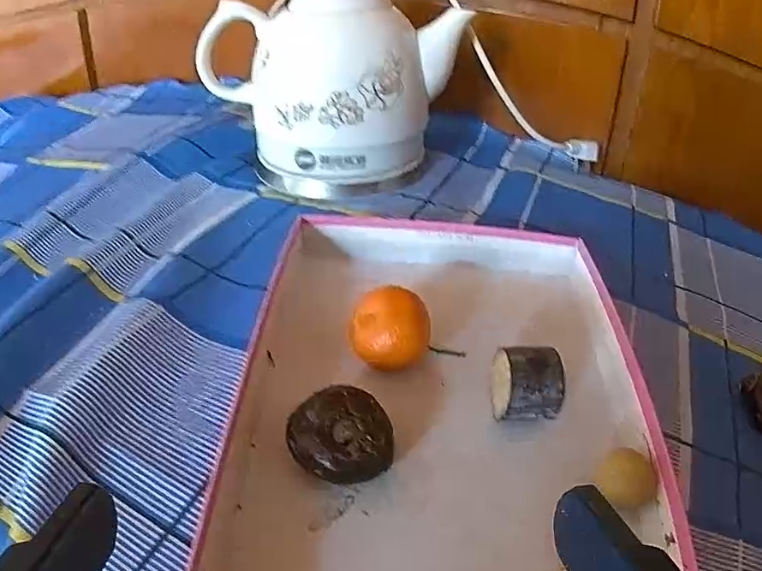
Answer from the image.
[request] Coming at the small pale yellow round fruit at (626,477) from the same side as the white ceramic electric kettle: is that the left or right in the camera image?
[reply] left
[request] Is the sign of range_to(the small pale yellow round fruit at (626,477)) minus range_to(the white ceramic electric kettle) positive or negative?
[reply] negative
[request] Mirror the photo across its vertical centre line. From the white ceramic electric kettle, which way is the small pale yellow round fruit at (626,477) now, left or right?
[reply] left
